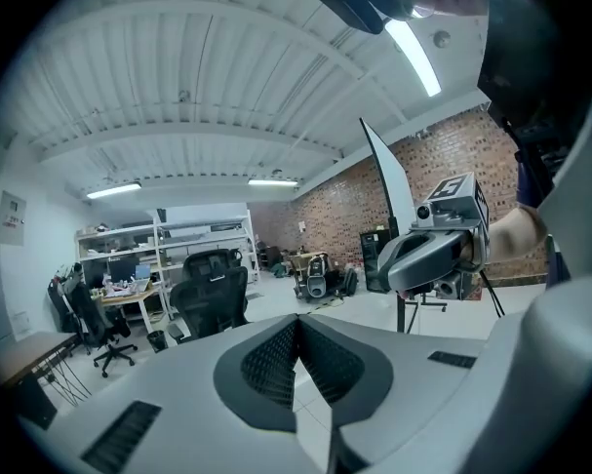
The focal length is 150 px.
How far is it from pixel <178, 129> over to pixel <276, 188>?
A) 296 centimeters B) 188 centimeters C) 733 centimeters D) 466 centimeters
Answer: A) 296 centimeters
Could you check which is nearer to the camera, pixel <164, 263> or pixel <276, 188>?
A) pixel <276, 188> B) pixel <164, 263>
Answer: B) pixel <164, 263>
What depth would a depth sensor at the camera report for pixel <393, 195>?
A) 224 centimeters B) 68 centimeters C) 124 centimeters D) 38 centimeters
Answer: B) 68 centimeters
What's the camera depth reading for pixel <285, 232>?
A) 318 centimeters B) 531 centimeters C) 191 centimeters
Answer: B) 531 centimeters
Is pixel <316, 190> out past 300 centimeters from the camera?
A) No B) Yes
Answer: B) Yes
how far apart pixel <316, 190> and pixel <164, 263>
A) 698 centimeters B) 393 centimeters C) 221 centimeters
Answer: B) 393 centimeters
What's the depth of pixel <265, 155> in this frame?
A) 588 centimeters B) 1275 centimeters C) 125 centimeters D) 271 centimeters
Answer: D) 271 centimeters
